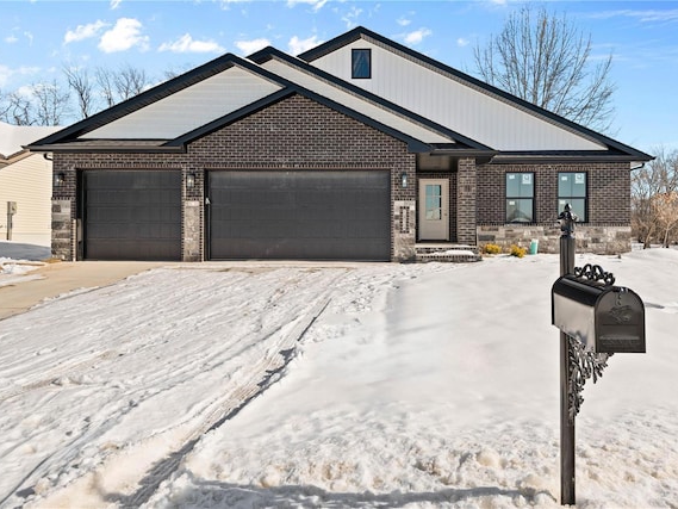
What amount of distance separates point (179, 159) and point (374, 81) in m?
8.61

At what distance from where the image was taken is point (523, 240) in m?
17.4

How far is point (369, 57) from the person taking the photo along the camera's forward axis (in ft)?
63.4

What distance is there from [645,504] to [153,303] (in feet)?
24.9

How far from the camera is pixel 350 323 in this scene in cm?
651

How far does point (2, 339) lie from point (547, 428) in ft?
21.3

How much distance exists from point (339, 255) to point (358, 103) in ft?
16.2

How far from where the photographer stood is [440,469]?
9.39 ft

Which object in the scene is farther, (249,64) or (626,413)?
(249,64)

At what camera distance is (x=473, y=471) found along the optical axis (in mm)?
2827

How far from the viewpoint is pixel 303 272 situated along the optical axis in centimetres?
1201

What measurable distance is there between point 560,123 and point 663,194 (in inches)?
698

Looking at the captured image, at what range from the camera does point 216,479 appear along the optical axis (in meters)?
2.84

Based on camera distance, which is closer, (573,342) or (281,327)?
(573,342)

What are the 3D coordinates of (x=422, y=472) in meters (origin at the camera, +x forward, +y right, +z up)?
(2.85, 0.47, -1.24)

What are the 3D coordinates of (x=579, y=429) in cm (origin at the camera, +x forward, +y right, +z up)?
(339, 161, -117)

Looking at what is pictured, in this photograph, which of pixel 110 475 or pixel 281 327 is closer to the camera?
pixel 110 475

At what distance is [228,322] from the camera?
7.01 m

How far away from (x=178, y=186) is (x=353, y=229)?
17.6 ft

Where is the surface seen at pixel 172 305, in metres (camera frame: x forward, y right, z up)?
(8.26, -2.78, -0.85)

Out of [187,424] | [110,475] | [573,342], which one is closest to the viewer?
[573,342]

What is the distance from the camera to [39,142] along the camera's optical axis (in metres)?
14.4

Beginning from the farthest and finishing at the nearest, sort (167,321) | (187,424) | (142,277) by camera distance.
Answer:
(142,277)
(167,321)
(187,424)
